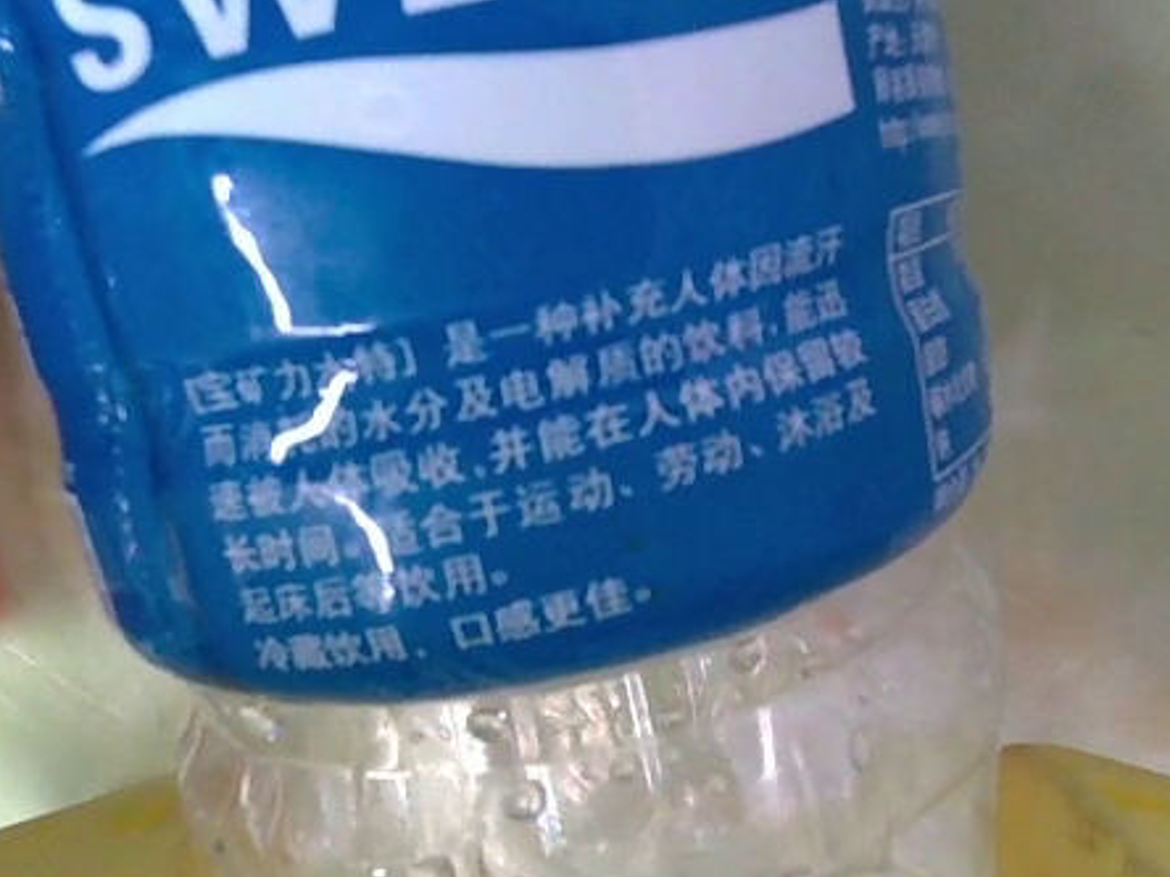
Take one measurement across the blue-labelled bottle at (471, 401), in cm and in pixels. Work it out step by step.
Actual size ≈ 6.2 cm
Edges: (53, 412), (988, 388)
Apparent size = √((988 - 53)² + (412 - 388)²) = 935 px
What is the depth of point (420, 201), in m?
0.056
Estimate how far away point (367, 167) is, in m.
0.055
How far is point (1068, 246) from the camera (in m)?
0.103
